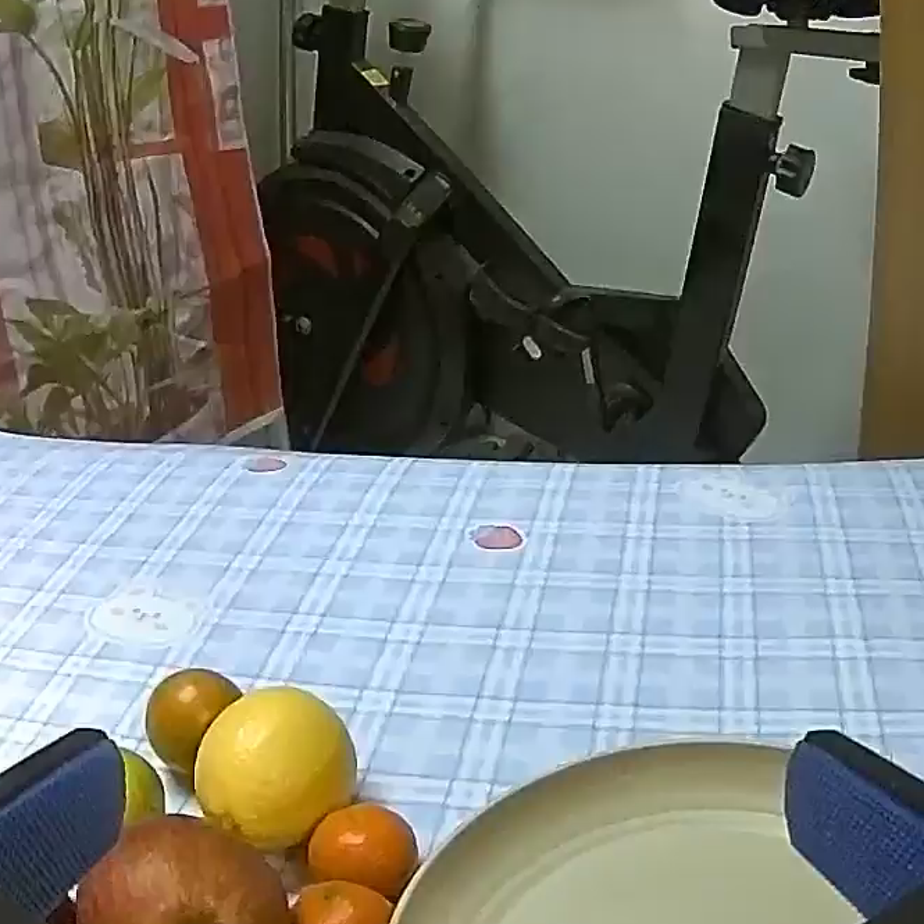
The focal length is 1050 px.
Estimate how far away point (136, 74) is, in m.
1.091
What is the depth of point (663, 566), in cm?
50.0
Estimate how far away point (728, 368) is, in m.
1.135
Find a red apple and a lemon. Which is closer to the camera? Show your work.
Red apple: pixel (182, 912), depth ≈ 26.3 cm
Lemon: pixel (275, 767), depth ≈ 33.8 cm
Comparison: 26.3 < 33.8
Answer: red apple
